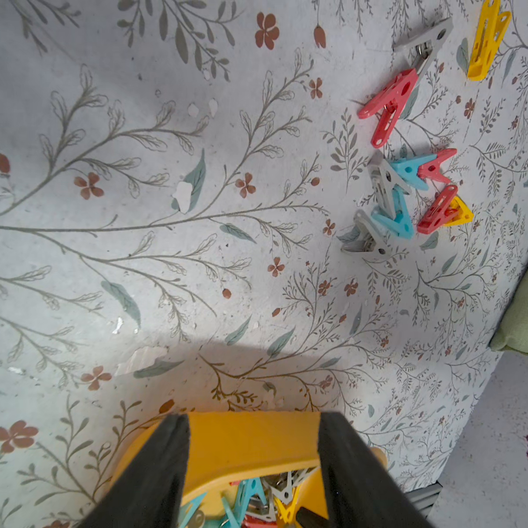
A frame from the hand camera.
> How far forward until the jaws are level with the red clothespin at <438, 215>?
I'd say 21.9 cm.
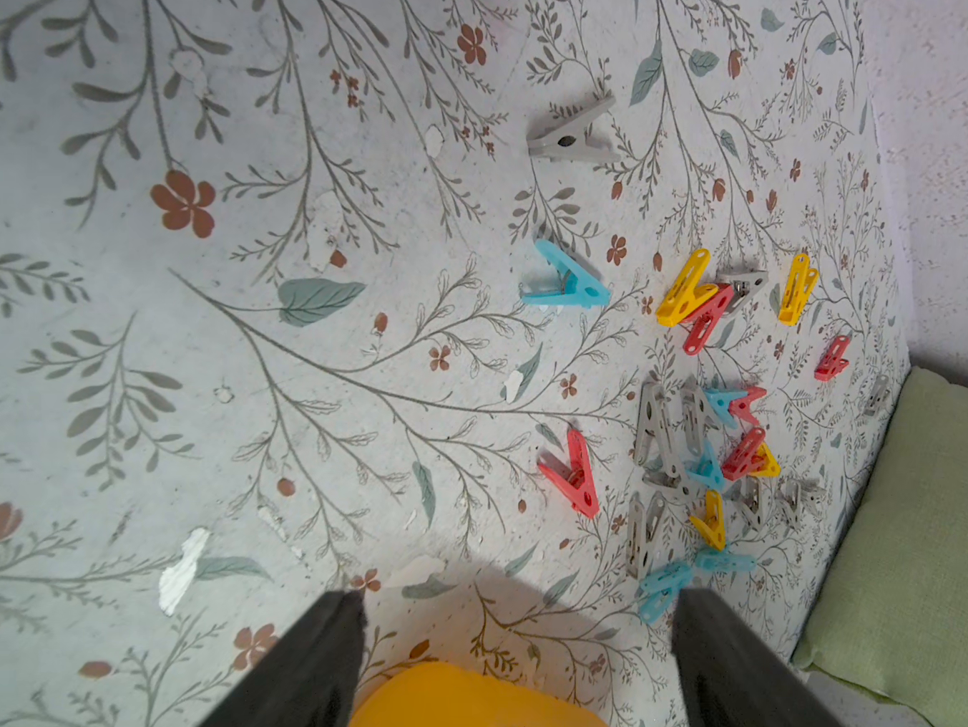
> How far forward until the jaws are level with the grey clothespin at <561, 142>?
I'd say 18.3 cm.
